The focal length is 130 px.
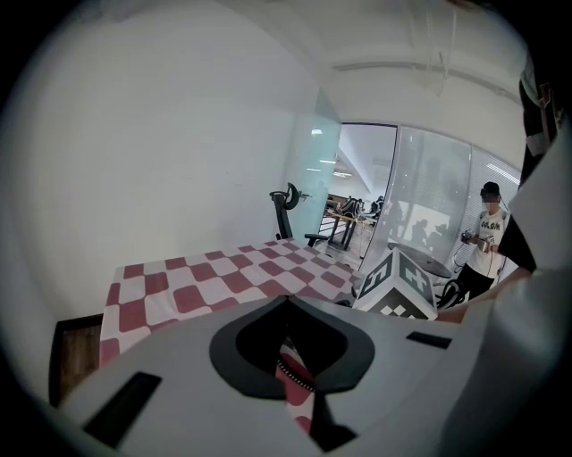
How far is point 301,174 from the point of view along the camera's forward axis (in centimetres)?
150.3

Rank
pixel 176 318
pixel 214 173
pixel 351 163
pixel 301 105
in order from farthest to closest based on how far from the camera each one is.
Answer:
pixel 351 163 → pixel 301 105 → pixel 214 173 → pixel 176 318

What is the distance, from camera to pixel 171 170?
0.632 m

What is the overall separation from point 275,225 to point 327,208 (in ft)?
6.296

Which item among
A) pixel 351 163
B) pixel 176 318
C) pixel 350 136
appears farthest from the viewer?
pixel 351 163

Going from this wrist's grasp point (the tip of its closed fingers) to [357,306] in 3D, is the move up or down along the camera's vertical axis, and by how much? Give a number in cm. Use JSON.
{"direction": "down", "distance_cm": 2.9}

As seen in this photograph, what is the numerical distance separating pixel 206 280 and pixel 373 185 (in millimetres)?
3360

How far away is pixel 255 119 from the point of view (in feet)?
2.950

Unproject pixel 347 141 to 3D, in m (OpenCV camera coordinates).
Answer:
(1.269, -1.824, 2.361)

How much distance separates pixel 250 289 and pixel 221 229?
2.739ft

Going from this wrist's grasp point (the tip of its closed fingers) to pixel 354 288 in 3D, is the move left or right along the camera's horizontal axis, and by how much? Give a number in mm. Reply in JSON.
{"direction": "right", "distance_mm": 88}

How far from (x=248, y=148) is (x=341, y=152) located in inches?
95.71

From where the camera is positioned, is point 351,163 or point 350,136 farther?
point 351,163

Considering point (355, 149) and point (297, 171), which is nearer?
point (297, 171)

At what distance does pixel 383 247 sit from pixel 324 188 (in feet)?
4.267

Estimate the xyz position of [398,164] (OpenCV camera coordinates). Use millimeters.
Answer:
(1562, -904, 1451)

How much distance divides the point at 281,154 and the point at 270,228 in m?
0.779

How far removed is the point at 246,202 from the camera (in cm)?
114.0

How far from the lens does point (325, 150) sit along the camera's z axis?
1.718 meters

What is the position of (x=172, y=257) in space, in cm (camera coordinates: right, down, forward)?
(-81.2, 20.1, 78.8)

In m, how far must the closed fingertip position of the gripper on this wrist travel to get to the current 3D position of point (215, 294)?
0.285

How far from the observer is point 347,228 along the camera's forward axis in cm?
313.7

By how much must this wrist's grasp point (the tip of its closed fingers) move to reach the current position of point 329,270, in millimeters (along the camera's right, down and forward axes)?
(169, 113, 413)

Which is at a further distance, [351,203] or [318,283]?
[351,203]

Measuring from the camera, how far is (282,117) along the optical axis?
1072 mm

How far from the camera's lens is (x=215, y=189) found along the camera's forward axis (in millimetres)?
901

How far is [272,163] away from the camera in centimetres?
120.3
